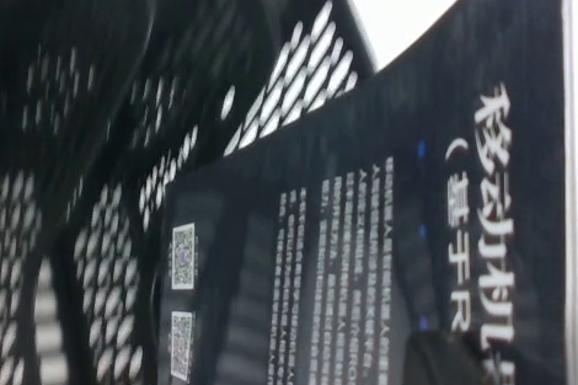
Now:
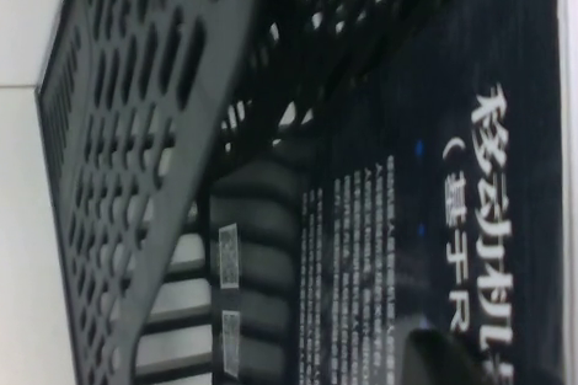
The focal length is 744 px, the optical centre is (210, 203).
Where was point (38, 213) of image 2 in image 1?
out of view
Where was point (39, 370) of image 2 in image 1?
out of view
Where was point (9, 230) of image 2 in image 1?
out of view
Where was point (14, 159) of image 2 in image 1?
out of view
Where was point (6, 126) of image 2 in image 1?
out of view
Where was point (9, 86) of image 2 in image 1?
out of view
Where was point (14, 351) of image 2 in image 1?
out of view
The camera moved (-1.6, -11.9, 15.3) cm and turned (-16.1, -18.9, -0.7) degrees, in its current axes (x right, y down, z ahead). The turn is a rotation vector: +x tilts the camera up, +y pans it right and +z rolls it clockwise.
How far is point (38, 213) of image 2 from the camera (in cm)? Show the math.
Same point in image 1: out of view, so can't triangulate
Depth ≈ 39.5 cm
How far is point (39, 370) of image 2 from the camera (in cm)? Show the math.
Same point in image 1: out of view, so can't triangulate
Depth ≈ 37.3 cm
